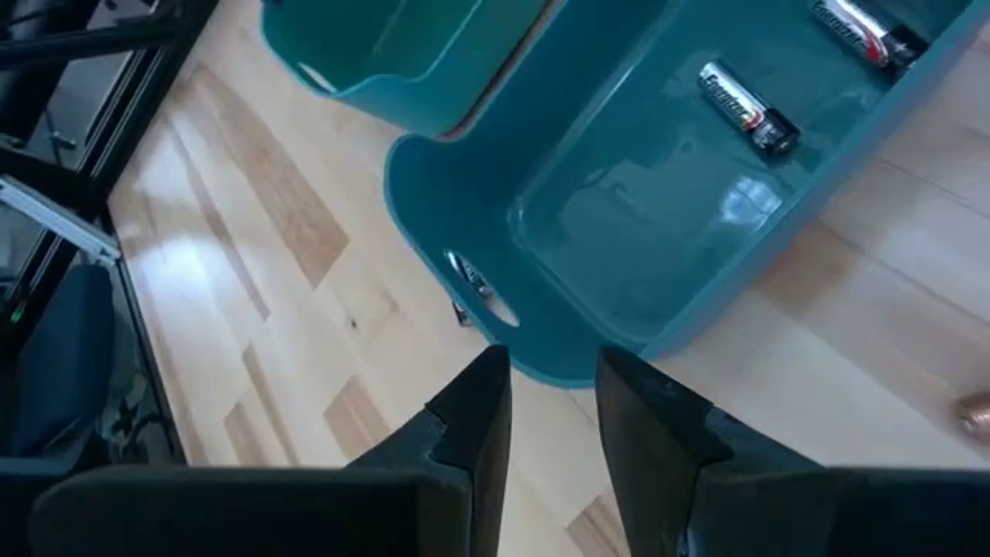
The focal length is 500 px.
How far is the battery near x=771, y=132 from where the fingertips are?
0.152 metres.
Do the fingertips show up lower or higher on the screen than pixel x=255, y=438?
Higher.
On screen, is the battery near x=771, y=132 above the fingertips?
Yes.
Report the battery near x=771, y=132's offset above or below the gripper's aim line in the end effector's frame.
0.042 metres up.
